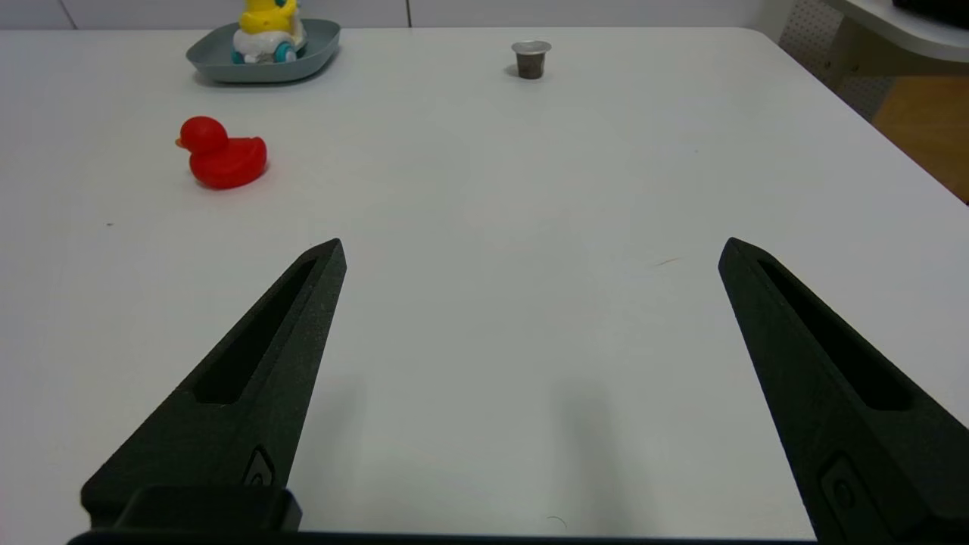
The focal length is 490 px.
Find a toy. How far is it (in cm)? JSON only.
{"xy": [227, 161], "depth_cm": 32.3}
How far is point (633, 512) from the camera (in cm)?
17.5
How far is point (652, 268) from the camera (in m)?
0.268
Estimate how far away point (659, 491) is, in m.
0.180
